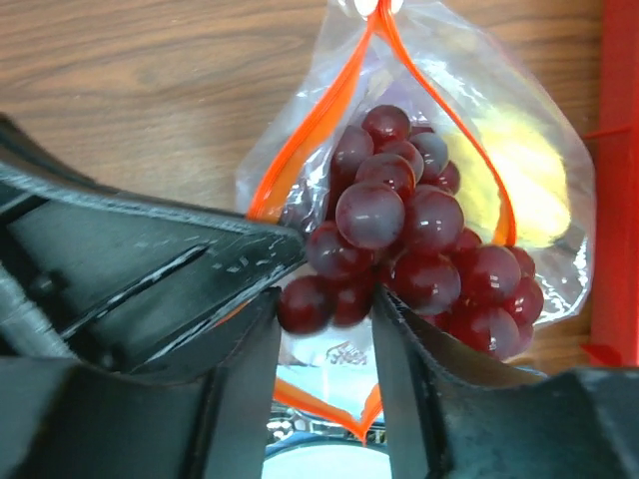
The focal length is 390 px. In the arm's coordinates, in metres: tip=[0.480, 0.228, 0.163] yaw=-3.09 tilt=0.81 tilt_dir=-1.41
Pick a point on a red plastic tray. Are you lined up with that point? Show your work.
Red plastic tray: at (613, 346)
Going straight down, the gripper lands at: (323, 292)
Offset right in the image ~ 0.171 m
Offset up in the image ~ -0.053 m
Image right, in the arm's axes = (cos(yaw), sin(yaw)) = (cos(-3.09), sin(-3.09)) = (-0.999, -0.052)
Image up, in the arm's axes = (-sin(yaw), cos(yaw)) = (0.052, -0.999)
Move = offset right * image right + offset up * image up = 0.171 * (-0.999, -0.052) + (-0.053) * (0.052, -0.999) = (-0.174, 0.044) m
Goal = tip + move = (0.480, 0.228) + (-0.174, 0.044) = (0.306, 0.272) m
Distance to move = sqrt((-0.174)**2 + 0.044**2) = 0.179 m
Lined up (within 0.02 m)? 0.179 >= 0.02, so no
